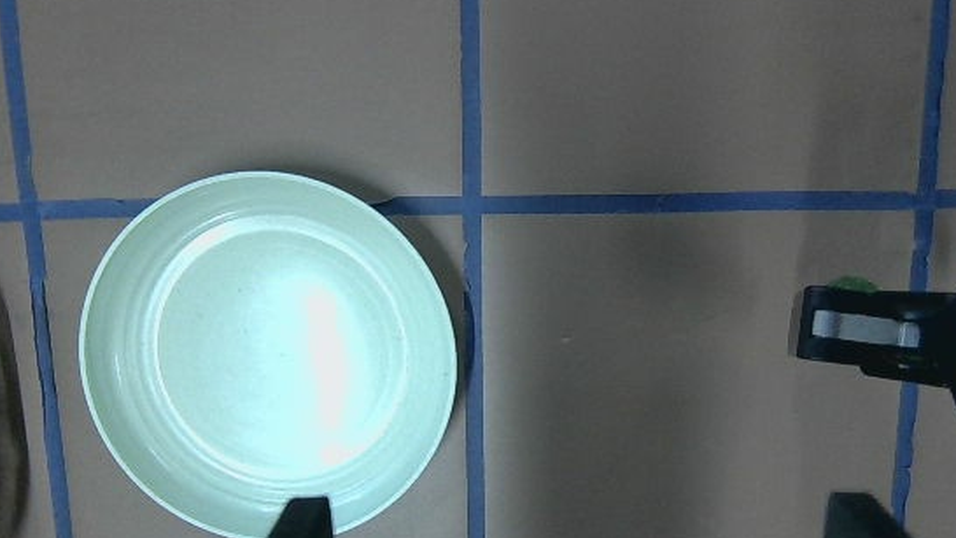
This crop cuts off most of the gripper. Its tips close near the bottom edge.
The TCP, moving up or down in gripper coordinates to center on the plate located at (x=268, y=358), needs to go 4.0cm down.
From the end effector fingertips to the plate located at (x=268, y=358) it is 32.0cm.
